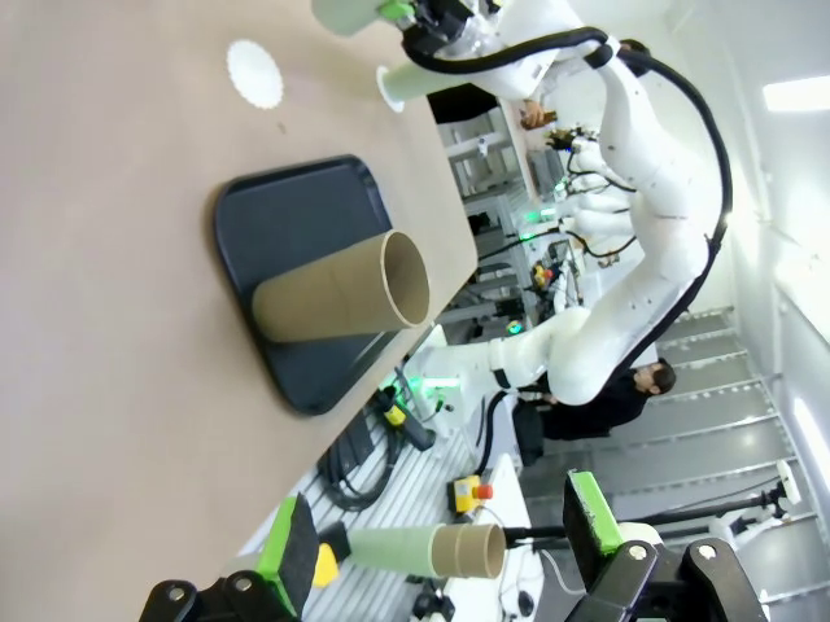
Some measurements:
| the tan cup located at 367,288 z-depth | 36 cm. |
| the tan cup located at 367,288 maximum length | 16 cm. |
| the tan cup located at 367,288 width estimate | 7 cm. |
